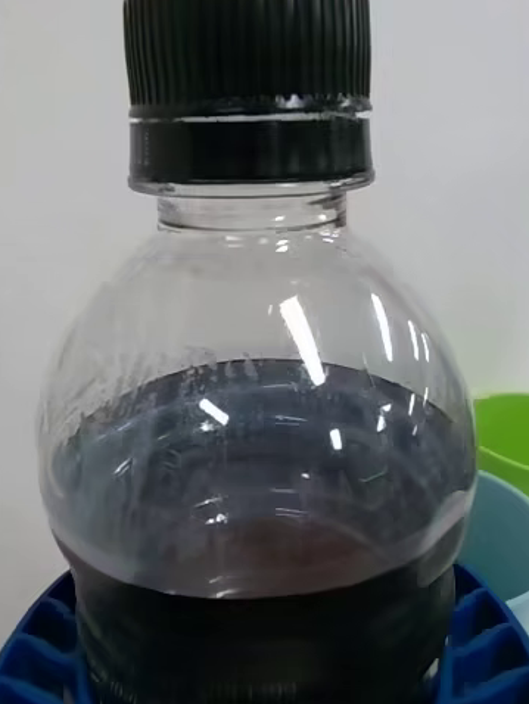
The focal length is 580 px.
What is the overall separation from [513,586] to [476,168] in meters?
0.303

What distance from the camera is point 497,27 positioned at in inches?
16.66

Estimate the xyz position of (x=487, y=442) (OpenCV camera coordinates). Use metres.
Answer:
(0.208, 0.085, 0.533)

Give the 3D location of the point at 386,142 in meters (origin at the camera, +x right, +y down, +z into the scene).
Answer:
(0.080, -0.137, 0.384)

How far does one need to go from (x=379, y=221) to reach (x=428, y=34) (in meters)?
0.122

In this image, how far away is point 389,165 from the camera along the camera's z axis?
1.279 ft

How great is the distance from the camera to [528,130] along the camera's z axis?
478 millimetres

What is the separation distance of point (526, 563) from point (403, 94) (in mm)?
304

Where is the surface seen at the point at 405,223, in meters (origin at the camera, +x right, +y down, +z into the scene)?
(0.100, -0.091, 0.412)

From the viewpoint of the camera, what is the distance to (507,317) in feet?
1.741

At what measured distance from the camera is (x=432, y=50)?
38.7 cm

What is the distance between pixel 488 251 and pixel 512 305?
2.83 inches

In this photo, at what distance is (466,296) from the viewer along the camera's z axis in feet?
1.577

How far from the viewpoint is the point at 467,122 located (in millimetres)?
428

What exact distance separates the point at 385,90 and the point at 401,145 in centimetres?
3.7

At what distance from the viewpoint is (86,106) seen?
0.942 ft

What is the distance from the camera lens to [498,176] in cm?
46.7
